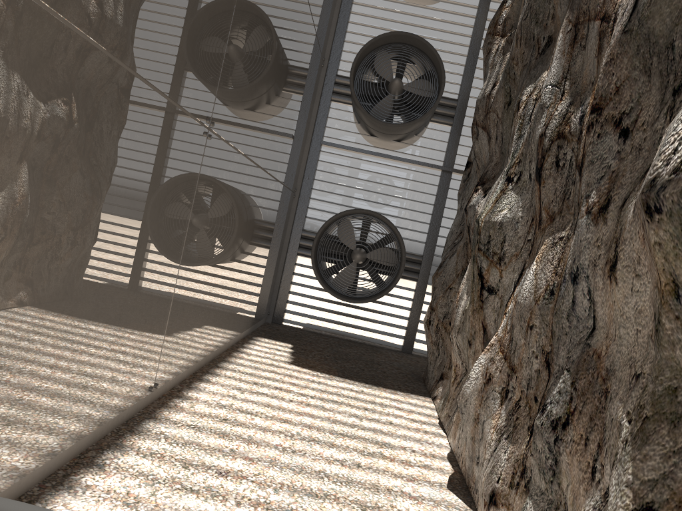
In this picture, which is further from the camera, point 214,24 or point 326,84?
point 326,84

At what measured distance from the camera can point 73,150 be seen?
10.0 feet

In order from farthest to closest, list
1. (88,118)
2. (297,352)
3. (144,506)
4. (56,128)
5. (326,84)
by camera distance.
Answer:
(326,84) → (297,352) → (144,506) → (88,118) → (56,128)

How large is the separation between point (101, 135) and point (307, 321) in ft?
27.8

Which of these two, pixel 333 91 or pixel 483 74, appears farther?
pixel 333 91

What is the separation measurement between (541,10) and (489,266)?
2934 mm

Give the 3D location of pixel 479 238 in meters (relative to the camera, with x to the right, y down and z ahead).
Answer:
(1.36, -0.17, 5.82)

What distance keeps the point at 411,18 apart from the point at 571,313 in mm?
9169

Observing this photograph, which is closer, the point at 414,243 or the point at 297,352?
the point at 297,352

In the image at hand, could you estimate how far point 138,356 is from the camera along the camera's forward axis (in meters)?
4.69

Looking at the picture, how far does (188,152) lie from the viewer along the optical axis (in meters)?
4.80

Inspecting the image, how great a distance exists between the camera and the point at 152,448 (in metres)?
4.40

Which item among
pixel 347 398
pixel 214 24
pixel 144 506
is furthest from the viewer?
pixel 347 398

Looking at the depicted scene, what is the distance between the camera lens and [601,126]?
3.56 metres

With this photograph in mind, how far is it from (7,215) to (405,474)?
12.2 feet

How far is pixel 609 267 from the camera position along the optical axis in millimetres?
3069

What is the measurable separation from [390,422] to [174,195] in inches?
135

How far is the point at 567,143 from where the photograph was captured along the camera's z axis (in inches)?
172

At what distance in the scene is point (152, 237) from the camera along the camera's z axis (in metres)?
4.42

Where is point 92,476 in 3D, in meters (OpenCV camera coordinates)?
(-1.59, 1.41, 3.78)

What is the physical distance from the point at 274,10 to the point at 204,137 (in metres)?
2.31

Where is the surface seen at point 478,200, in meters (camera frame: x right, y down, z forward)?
(1.73, -0.69, 7.41)

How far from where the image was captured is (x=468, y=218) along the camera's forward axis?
771 cm
